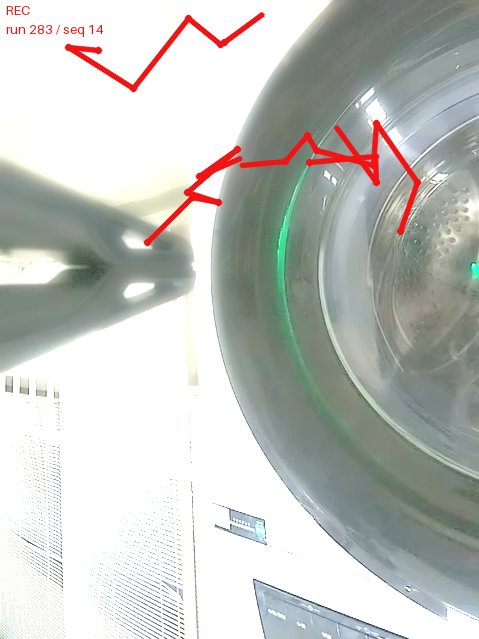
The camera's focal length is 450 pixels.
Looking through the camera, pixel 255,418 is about 41.9 cm away.
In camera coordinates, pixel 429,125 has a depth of 36.2 cm.
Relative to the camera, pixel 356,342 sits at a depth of 42.3 cm.
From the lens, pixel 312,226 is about 42.4 cm away.
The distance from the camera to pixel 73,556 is 219.4 cm.
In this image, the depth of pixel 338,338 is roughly 42.7 cm.
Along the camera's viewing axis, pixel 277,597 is 57.3 cm out.
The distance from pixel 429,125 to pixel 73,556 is 242.9 cm.
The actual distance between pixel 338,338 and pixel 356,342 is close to 1.7 cm.
